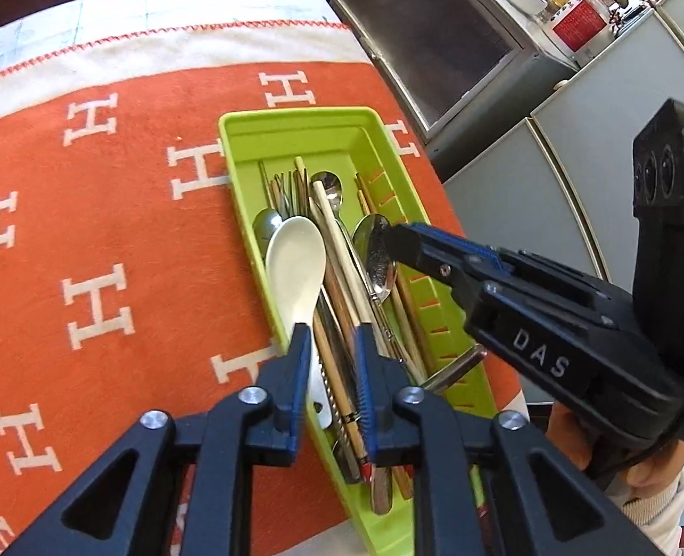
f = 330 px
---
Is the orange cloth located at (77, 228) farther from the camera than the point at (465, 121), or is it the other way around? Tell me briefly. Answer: My answer is the point at (465, 121).
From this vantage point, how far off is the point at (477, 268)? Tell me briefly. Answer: Approximately 11.8 cm.
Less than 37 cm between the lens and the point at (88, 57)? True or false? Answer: True
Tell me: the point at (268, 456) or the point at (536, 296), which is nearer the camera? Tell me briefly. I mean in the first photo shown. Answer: That would be the point at (268, 456).
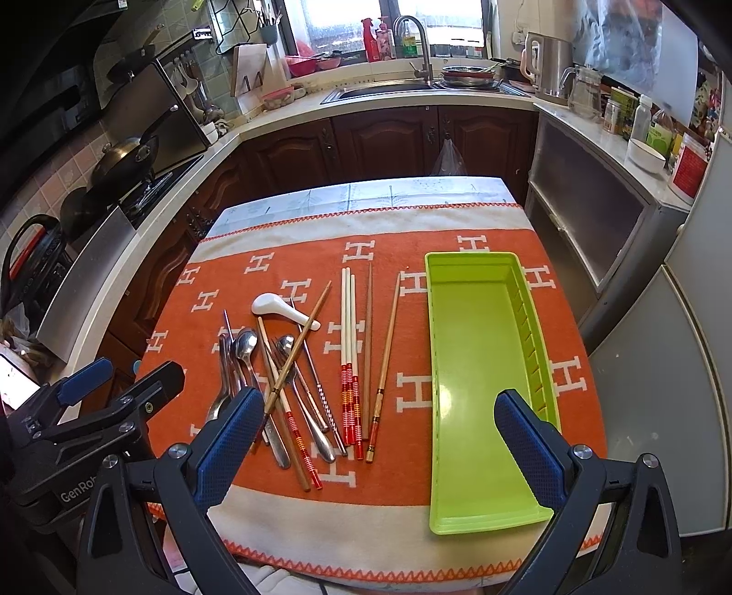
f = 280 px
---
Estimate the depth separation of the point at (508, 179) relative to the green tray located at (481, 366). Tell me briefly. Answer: Something like 66.9 cm.
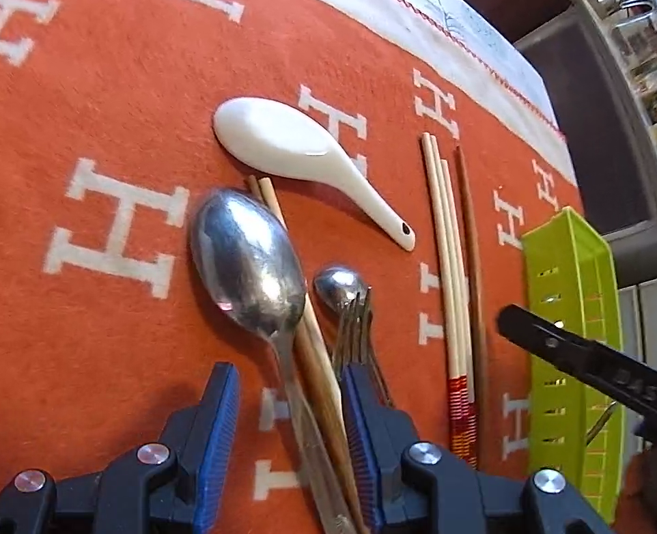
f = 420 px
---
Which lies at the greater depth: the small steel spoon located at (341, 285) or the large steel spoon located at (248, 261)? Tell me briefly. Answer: The small steel spoon is further away.
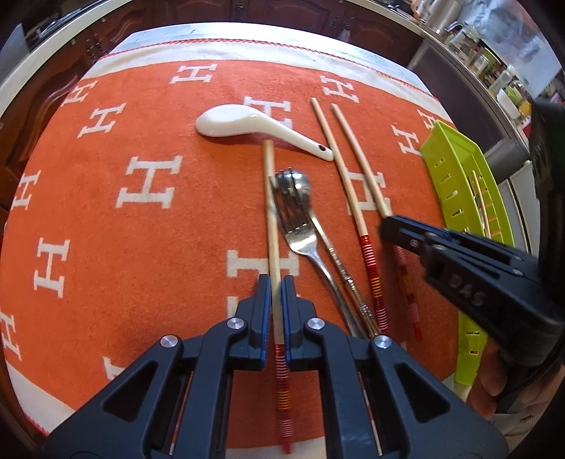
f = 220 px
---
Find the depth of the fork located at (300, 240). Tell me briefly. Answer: Its depth is about 14.2 cm.
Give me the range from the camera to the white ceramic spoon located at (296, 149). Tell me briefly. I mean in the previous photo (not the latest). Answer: Somewhere near 17.2 cm.
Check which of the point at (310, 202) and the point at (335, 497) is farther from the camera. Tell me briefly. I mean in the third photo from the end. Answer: I'd go with the point at (310, 202).
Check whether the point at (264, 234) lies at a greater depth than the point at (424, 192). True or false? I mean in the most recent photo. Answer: False
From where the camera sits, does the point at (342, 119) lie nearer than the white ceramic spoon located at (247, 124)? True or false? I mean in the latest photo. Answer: False
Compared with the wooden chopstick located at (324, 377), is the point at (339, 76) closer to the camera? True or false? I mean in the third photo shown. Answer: False
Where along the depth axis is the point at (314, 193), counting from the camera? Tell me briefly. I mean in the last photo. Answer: 16.0 cm.
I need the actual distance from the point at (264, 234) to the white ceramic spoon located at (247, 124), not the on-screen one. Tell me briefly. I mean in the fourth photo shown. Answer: ~8.5 cm
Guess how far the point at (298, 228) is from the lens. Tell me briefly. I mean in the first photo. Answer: Estimated at 18.3 cm.
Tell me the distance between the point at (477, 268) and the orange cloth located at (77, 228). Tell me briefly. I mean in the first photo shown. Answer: Best guess: 23.0 cm.
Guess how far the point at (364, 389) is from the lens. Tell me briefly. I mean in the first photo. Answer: Somewhere near 8.9 cm.
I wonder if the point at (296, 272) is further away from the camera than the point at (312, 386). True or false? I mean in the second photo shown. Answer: True
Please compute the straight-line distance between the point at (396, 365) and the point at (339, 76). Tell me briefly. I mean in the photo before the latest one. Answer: Close to 16.2 cm.
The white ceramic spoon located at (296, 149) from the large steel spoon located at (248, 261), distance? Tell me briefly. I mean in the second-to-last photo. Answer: 5.7 cm
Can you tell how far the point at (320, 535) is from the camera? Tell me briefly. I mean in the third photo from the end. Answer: The depth is 20.5 cm.
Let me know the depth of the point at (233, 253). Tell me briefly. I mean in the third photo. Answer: I'd say 14.4 cm.
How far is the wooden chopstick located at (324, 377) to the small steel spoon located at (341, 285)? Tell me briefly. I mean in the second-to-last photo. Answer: Best guess: 4.1 cm.
